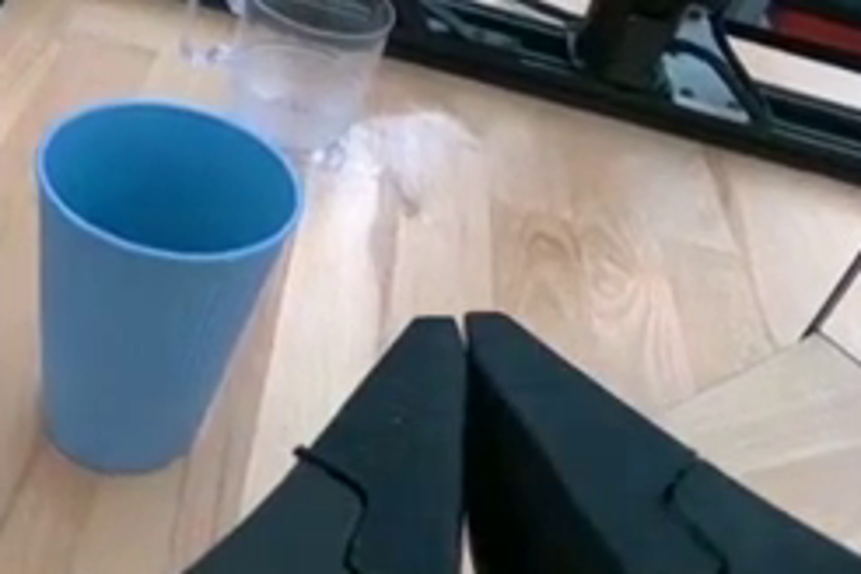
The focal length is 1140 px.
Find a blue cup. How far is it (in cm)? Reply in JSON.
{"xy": [159, 281], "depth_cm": 32.0}
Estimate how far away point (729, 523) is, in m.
0.065
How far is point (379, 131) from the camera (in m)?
0.608
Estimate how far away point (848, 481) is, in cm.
40.2
